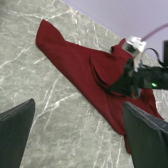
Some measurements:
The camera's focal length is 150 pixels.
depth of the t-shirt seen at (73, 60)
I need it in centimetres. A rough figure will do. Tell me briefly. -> The t-shirt seen at (73, 60) appears at a camera distance of 52 centimetres.
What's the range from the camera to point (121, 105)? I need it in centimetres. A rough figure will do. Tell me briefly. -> From where the picture was taken, point (121, 105) is about 57 centimetres away.
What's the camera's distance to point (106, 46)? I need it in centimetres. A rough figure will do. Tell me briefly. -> Point (106, 46) appears at a camera distance of 68 centimetres.
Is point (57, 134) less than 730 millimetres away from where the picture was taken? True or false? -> True
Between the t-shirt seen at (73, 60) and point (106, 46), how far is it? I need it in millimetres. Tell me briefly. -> The t-shirt seen at (73, 60) lies at a distance from point (106, 46) of about 225 millimetres.
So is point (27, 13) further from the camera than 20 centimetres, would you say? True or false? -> True
